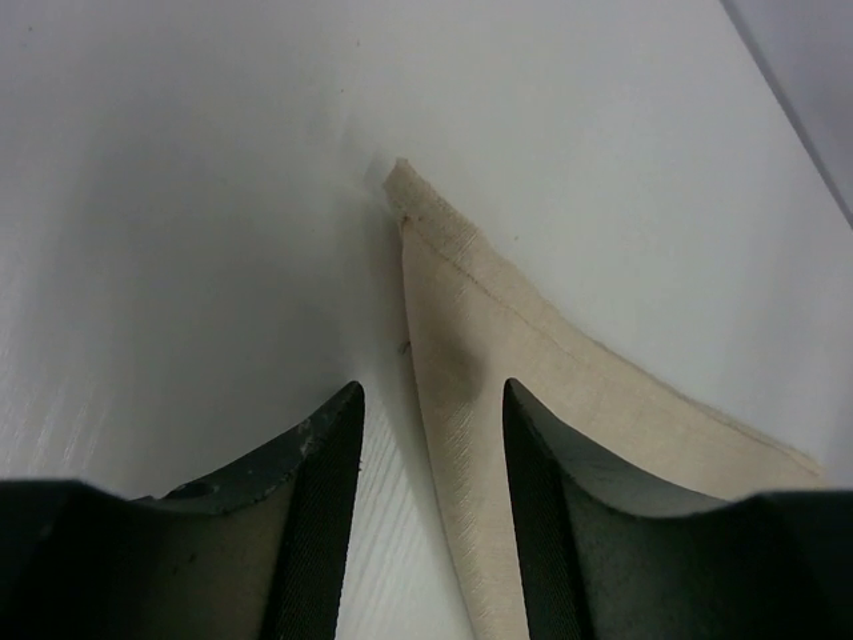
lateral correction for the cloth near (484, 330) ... right
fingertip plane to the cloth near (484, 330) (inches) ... 1.4
